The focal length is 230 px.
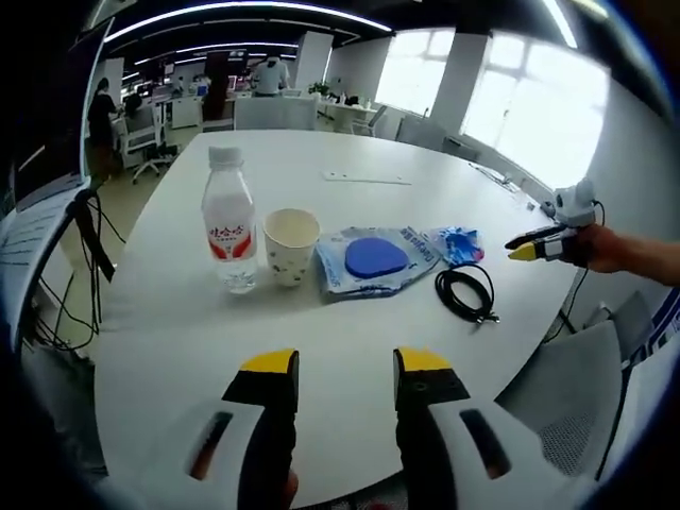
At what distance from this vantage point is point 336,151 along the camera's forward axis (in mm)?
769

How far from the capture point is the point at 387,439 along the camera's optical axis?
0.519ft

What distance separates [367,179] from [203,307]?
0.527 meters

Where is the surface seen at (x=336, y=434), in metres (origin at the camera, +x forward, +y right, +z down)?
(0.157, -0.010, 0.166)

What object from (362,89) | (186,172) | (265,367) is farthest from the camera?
(362,89)

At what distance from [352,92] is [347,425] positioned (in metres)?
5.892

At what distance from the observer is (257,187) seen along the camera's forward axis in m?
0.455

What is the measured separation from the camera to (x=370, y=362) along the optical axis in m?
0.223

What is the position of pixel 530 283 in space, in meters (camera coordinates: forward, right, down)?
(0.410, 0.450, 0.072)

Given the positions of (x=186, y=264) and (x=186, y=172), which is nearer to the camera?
(x=186, y=264)

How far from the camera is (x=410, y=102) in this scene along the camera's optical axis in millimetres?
3140

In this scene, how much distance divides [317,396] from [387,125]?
414.7 cm

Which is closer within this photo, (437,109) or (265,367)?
(265,367)

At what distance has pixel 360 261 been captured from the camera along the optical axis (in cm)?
32.6

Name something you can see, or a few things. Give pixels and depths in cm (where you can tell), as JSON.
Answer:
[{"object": "cup", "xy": [290, 245]}, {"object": "blue pouch", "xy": [374, 258], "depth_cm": 33.8}, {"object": "cable", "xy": [466, 293]}, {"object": "bottle", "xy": [228, 223], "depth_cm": 18.2}]

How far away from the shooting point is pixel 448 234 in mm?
416

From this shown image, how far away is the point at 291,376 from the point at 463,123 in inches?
127.87

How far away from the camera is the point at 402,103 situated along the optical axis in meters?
3.312
